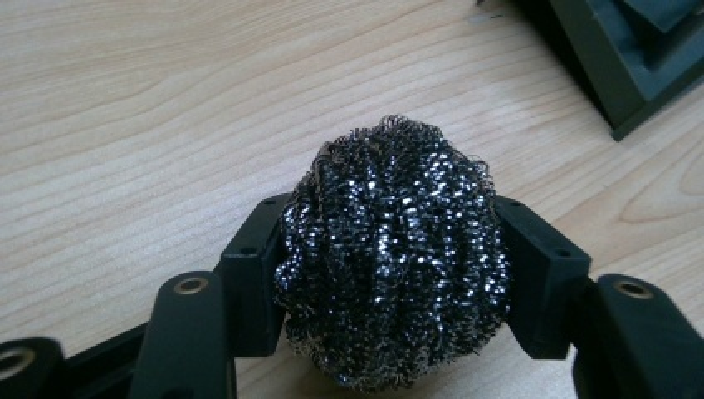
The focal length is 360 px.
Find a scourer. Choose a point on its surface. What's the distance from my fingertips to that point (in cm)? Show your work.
Where the fingertips would meet: pixel (382, 223), depth ≈ 11.4 cm
Scourer: pixel (392, 276), depth ≈ 6.9 cm
Ahead = object depth - fingertip depth = 6.9 - 11.4 = -4.5 cm
Right of the fingertips ≈ -0.2 cm
Down from the fingertips ≈ 0.7 cm
Total distance = sqrt(ahead^2 + right^2 + down^2) = sqrt((-4.5)^2 + (-0.2)^2 + 0.7^2) = 4.6 cm
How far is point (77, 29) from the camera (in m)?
0.158
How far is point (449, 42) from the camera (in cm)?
16.6
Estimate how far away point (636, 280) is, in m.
0.068
